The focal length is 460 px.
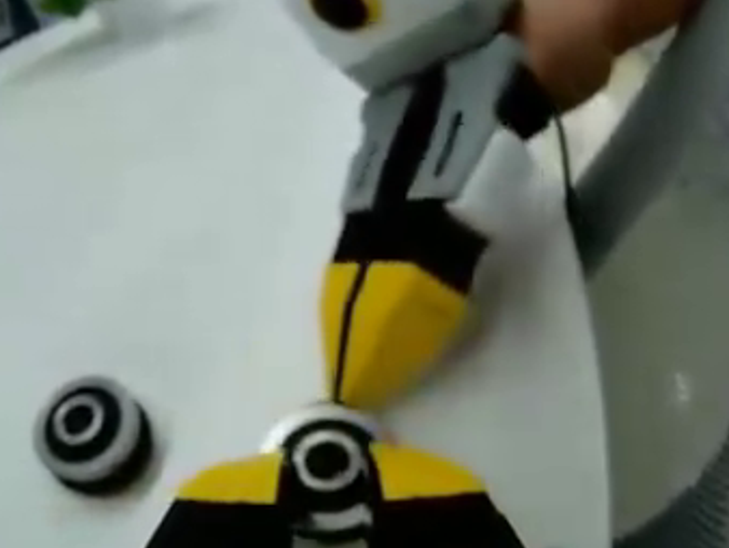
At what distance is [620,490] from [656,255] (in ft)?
3.02

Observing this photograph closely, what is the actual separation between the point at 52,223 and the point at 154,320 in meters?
0.13

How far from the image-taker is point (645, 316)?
1251mm

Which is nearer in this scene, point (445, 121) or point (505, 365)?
point (445, 121)

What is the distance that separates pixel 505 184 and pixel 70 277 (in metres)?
0.25

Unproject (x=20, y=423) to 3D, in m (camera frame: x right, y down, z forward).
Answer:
(-0.138, 0.065, 0.142)

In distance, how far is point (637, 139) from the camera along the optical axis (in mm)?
211

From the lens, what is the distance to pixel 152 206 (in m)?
0.25

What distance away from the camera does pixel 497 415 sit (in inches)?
6.17

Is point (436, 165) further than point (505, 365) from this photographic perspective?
No

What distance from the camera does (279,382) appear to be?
0.17m

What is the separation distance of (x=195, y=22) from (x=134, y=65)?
215 mm

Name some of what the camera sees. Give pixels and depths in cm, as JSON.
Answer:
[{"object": "small metal wheel", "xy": [326, 467], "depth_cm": 12.6}]

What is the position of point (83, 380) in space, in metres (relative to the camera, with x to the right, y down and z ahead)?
(-0.101, 0.041, 0.141)

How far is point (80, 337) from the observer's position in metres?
0.18

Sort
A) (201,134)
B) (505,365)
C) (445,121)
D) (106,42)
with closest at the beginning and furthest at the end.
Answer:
(445,121)
(505,365)
(201,134)
(106,42)

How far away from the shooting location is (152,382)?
0.538 ft

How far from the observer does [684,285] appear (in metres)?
1.33
